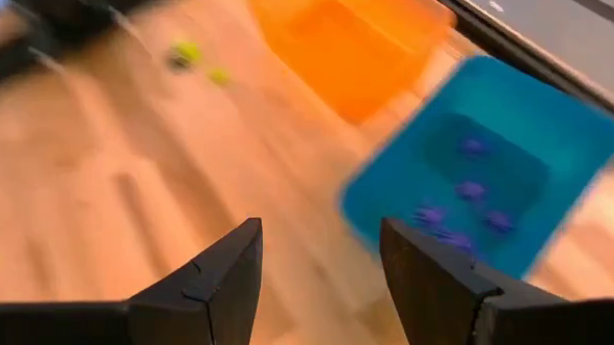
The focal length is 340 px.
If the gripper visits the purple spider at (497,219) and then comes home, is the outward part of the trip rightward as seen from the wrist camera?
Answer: yes
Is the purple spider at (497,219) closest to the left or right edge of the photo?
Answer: right
